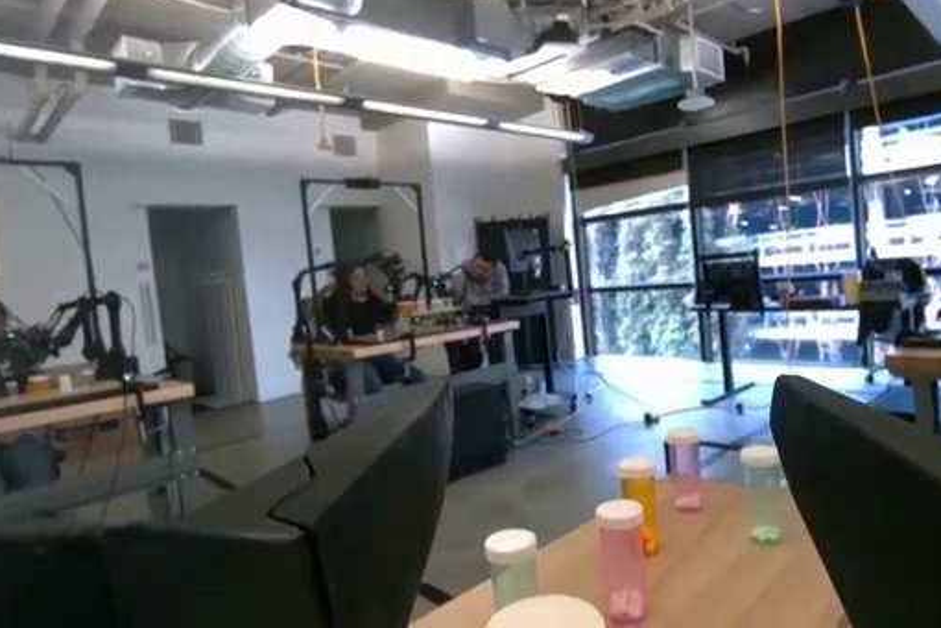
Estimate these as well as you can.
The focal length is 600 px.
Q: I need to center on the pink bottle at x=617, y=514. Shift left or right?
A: Right
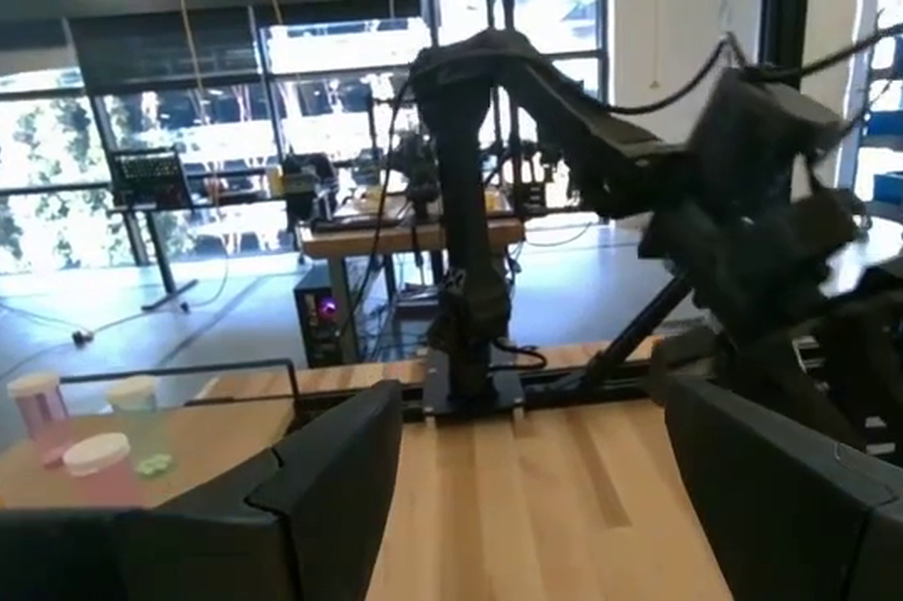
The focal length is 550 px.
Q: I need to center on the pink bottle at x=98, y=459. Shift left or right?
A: Left
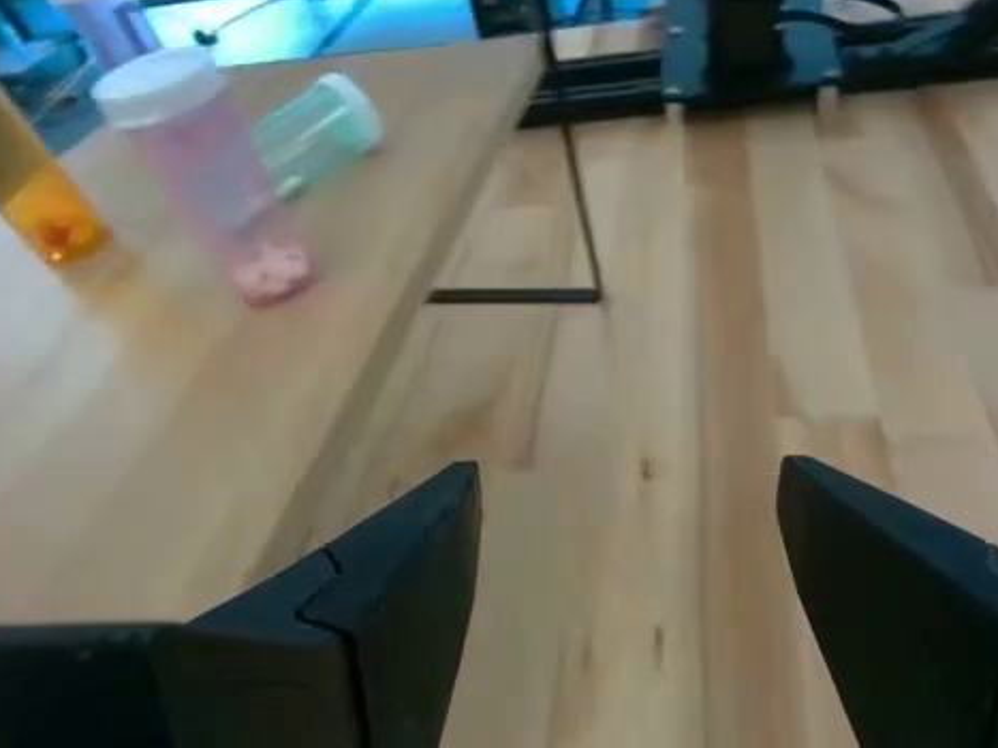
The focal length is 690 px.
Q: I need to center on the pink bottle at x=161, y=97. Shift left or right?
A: Left
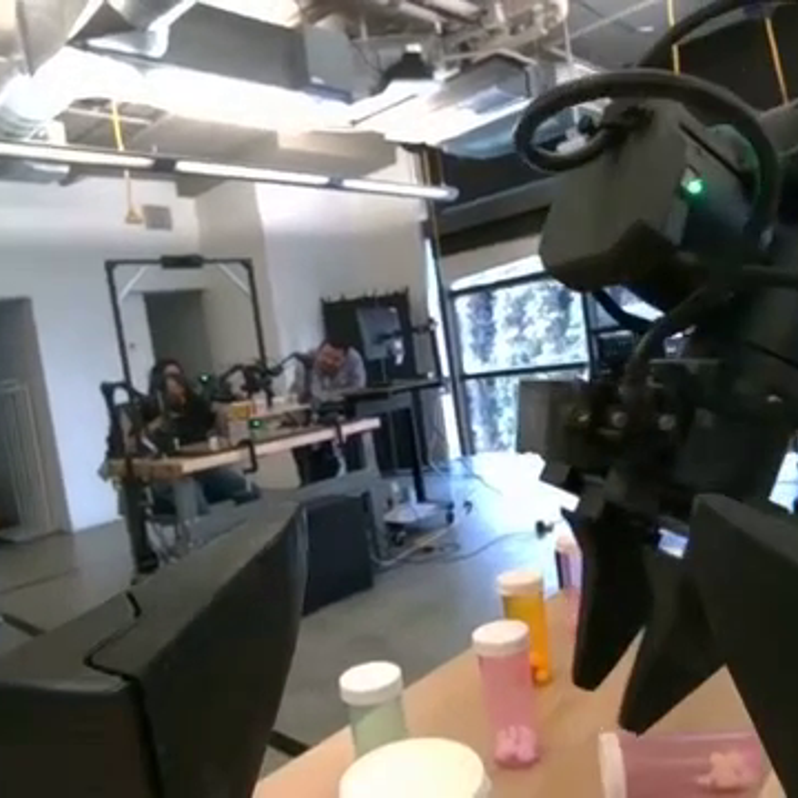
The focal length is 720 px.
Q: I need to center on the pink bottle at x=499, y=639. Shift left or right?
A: Right
